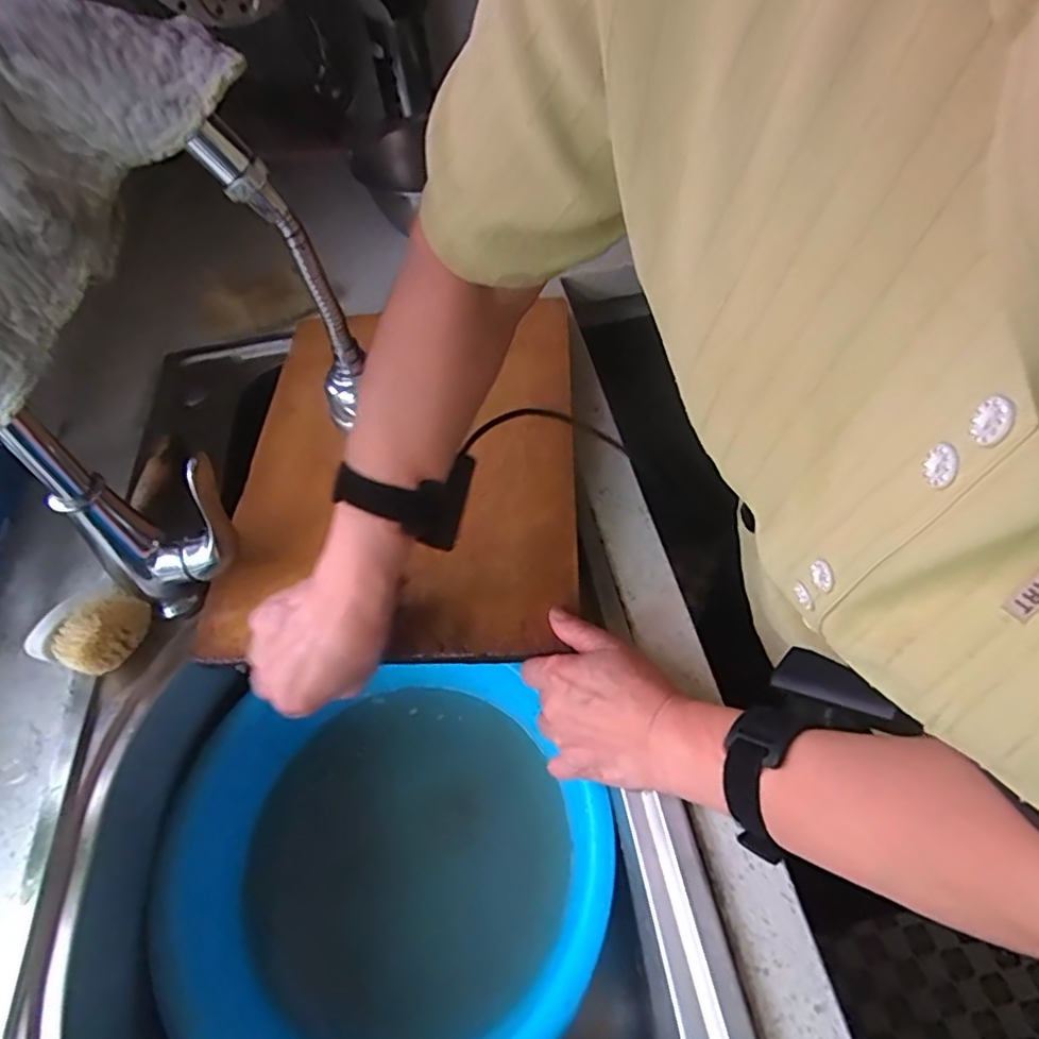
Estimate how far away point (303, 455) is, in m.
0.538
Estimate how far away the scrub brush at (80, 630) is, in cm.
47.3
